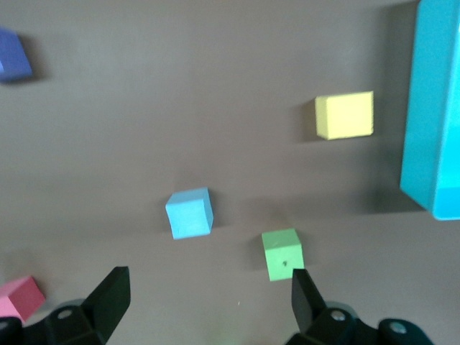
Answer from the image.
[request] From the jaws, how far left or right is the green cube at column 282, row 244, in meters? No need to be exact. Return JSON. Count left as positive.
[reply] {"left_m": -0.10}
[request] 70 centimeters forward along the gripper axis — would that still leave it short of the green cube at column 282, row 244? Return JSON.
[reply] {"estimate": false}
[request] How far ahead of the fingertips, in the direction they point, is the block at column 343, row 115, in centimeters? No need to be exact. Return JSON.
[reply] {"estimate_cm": 24}
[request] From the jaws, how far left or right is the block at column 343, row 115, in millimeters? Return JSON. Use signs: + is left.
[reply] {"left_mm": -172}
